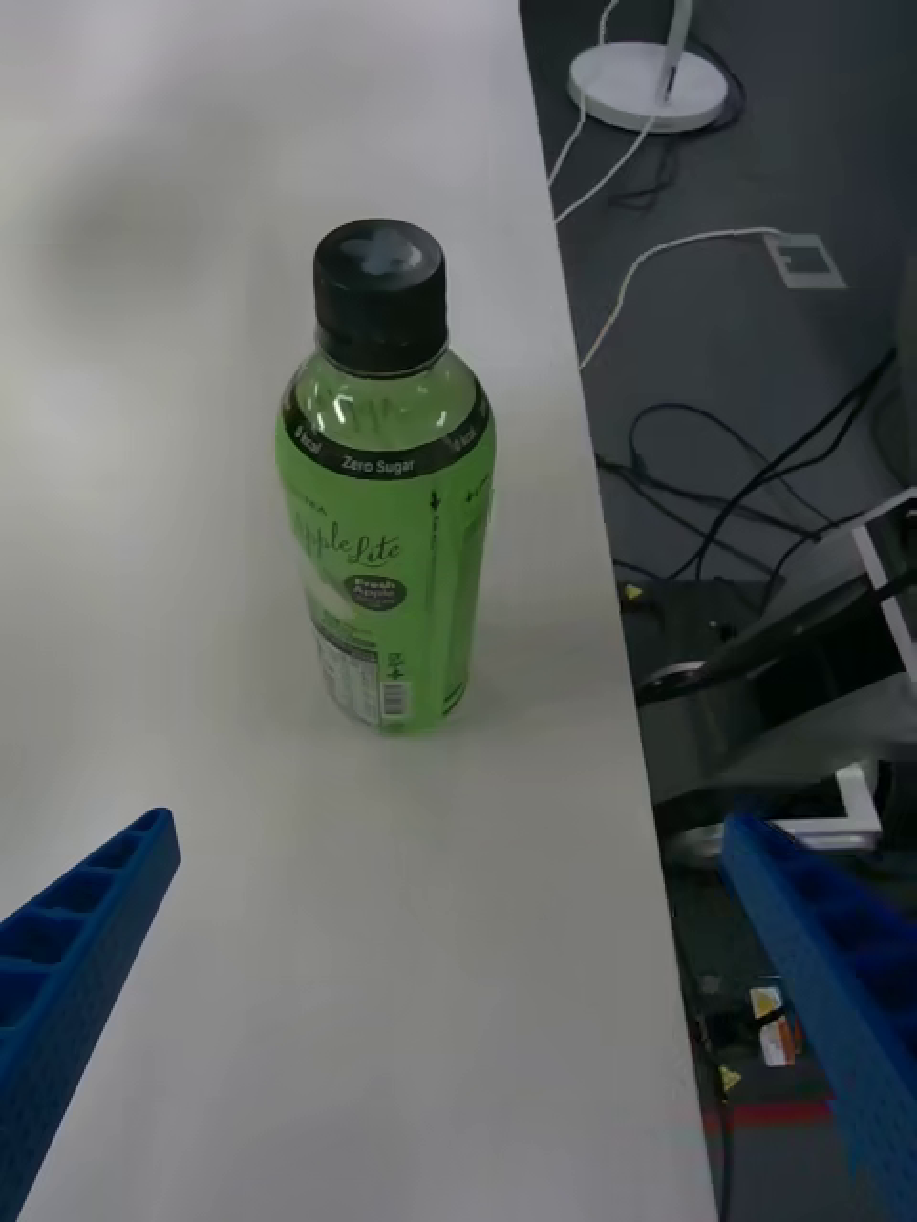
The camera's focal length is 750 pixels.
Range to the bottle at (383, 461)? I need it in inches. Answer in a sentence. The bottle at (383, 461) lies at roughly 7.5 in from the camera.
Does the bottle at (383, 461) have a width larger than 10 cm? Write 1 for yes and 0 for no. 0
